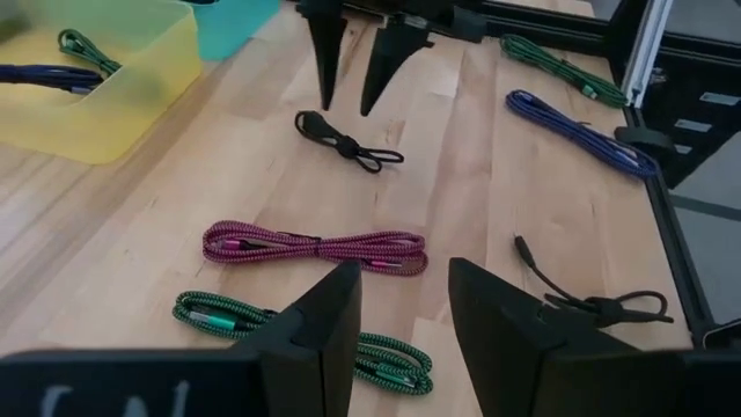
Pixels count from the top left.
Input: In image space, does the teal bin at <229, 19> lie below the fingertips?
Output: No.
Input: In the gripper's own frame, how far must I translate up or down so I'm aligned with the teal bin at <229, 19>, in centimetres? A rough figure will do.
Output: Go 12 centimetres up.
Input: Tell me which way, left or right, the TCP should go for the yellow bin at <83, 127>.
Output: Easy: left.
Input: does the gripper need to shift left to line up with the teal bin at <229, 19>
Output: Yes.
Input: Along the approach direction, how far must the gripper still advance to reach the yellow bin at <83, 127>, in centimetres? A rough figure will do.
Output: 20 centimetres from the fingertips.
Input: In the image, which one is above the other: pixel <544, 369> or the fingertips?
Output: In the image, the fingertips are above pixel <544, 369>.
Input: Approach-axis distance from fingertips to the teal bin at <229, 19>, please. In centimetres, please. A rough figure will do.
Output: Roughly 38 centimetres ahead of the tips.
